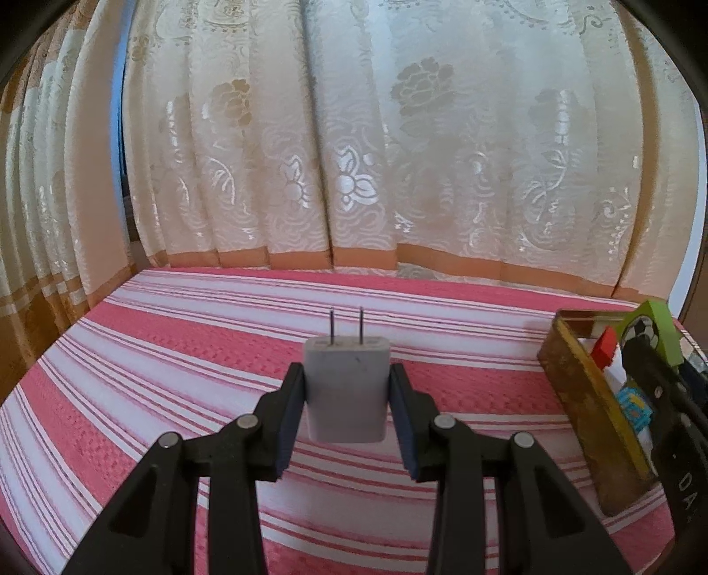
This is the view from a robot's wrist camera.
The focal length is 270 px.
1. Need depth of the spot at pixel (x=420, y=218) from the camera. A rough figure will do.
35 cm
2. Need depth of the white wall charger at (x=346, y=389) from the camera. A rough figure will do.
11 cm
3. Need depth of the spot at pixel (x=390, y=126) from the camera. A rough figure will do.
30 cm
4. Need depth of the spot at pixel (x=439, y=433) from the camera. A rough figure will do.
7 cm
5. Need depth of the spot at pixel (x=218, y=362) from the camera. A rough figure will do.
23 cm
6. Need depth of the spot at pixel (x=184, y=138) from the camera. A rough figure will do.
30 cm
